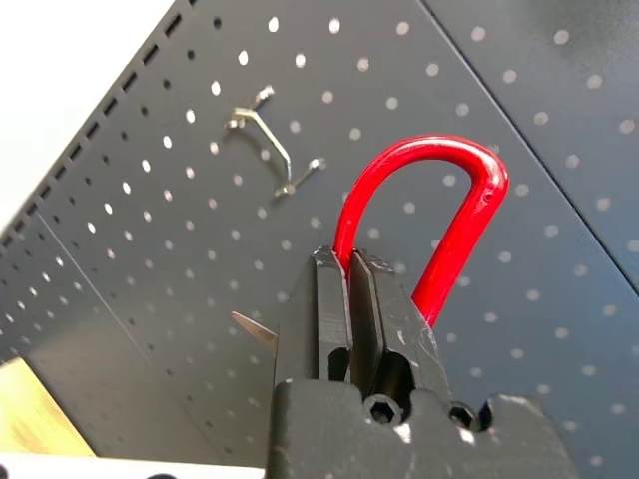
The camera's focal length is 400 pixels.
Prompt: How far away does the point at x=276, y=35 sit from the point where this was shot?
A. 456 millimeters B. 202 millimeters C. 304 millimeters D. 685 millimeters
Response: B

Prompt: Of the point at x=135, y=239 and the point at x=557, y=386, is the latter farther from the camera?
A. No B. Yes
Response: A

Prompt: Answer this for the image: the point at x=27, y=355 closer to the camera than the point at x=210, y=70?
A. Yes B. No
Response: B

